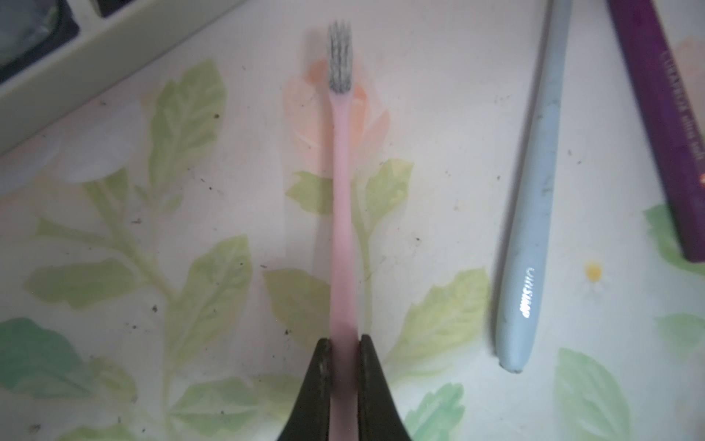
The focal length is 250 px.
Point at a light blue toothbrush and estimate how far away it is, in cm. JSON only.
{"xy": [525, 265], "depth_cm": 10.0}
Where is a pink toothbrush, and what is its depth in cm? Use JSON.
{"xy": [343, 302], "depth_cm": 10.5}
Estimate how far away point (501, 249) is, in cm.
10.7
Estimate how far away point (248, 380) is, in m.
0.107
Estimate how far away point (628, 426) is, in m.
0.110
